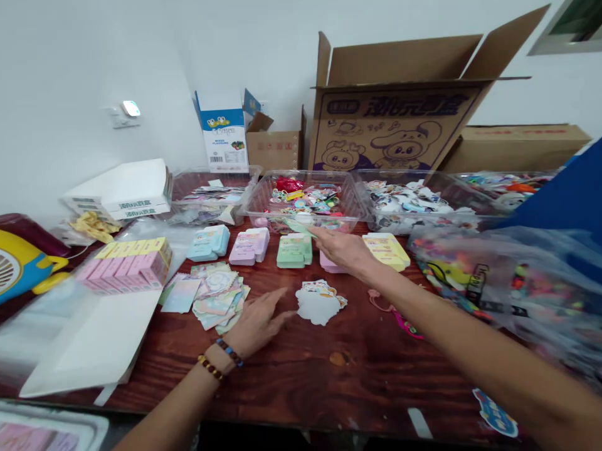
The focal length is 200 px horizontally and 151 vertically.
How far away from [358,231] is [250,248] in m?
0.36

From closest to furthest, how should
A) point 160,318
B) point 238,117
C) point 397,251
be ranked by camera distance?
point 160,318, point 397,251, point 238,117

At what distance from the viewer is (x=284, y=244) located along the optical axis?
1.758 feet

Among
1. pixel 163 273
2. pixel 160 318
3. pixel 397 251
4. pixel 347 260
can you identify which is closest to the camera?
pixel 347 260

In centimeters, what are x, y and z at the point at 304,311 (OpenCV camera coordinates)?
(0.5, 23.4, 40.4)

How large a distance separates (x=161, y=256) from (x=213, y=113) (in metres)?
0.93

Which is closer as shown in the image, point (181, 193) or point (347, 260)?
point (347, 260)

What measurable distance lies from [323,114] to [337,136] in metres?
0.13

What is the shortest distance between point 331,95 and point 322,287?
852mm

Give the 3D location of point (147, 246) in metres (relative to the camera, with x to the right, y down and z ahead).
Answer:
(-0.372, 0.067, 0.424)

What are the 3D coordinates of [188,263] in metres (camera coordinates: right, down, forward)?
(-0.307, 0.137, 0.495)

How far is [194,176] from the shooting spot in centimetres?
83.8

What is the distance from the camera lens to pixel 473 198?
28.70 inches

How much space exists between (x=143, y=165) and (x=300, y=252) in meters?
0.68

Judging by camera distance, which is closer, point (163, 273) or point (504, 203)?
point (163, 273)

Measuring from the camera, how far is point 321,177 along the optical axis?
3.401 ft

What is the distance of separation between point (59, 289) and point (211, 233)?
388mm

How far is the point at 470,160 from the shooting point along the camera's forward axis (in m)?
0.97

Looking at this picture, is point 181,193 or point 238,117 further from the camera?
point 238,117

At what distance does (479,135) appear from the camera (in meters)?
0.91

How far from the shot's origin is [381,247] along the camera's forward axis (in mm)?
554

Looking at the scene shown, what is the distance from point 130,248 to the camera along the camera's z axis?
16.41 inches

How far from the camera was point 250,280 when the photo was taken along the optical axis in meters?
0.47
